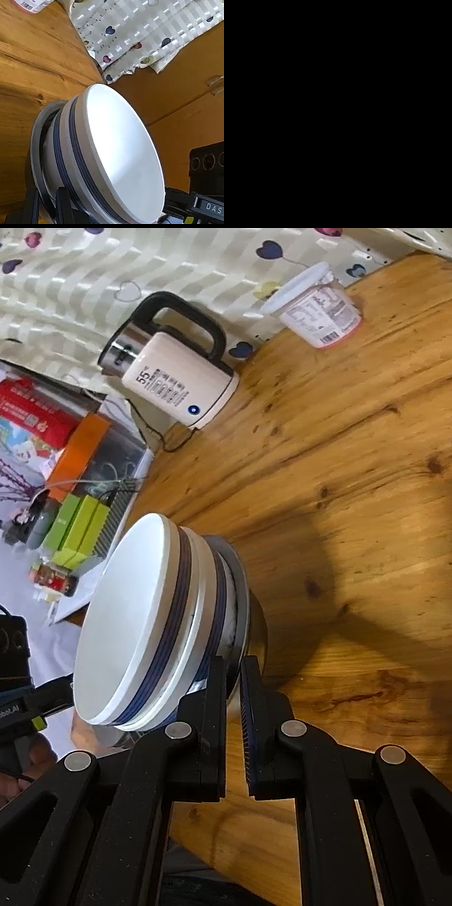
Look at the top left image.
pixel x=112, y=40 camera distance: 41 inches.
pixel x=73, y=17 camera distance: 31 inches.
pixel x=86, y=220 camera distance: 3 inches.
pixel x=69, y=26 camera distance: 23 inches.
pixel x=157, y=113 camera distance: 44 inches.
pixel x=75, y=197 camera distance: 4 inches.
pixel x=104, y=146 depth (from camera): 5 inches.
